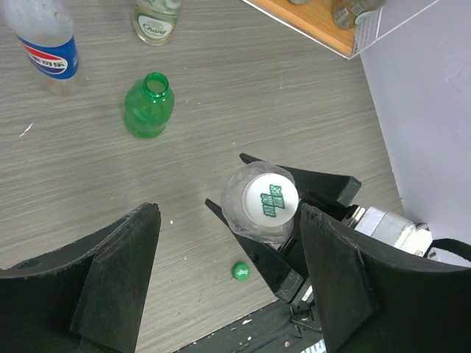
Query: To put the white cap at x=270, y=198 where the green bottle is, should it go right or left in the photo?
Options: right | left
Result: left
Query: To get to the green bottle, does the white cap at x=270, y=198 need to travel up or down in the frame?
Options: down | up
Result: up
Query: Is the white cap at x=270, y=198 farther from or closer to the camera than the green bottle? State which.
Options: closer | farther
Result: closer
